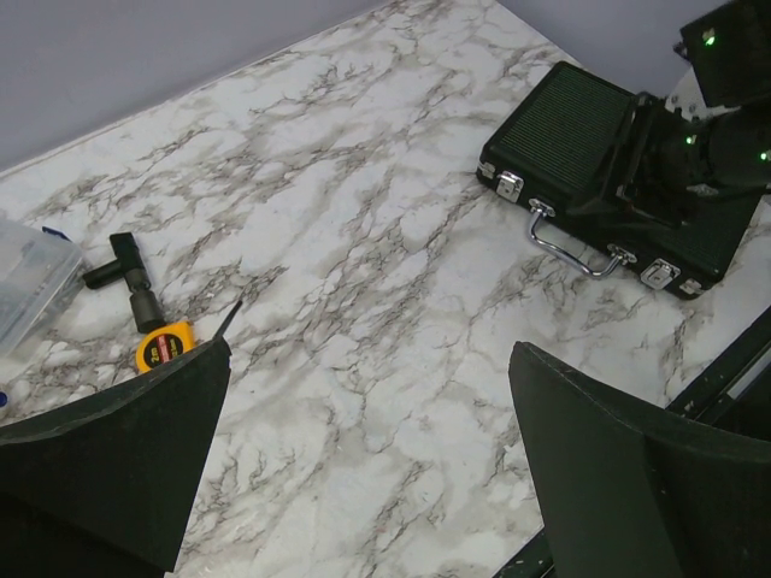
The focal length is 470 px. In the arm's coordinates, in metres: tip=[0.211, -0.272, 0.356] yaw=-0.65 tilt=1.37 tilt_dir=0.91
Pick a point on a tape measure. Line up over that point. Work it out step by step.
Tape measure: pixel (172, 340)
Going straight down, the gripper lands at: (366, 484)
Error right in the picture ≈ -0.201 m
Error up in the picture ≈ 0.134 m
Picture right, in the arm's axes = (cos(yaw), sin(yaw)) = (cos(-0.65), sin(-0.65)) = (0.796, -0.605)
Picture up, in the arm's axes = (-sin(yaw), cos(yaw)) = (0.605, 0.796)
Move = error right × picture right + error up × picture up = -0.201 × (0.796, -0.605) + 0.134 × (0.605, 0.796) = (-0.079, 0.228) m
New position = tip + move = (0.211, -0.272) + (-0.079, 0.228) = (0.132, -0.044) m
Length of the move = √((-0.079)² + 0.228²) = 0.241 m
Already lined up (within 0.02 m)? 0.241 ≥ 0.02, so no
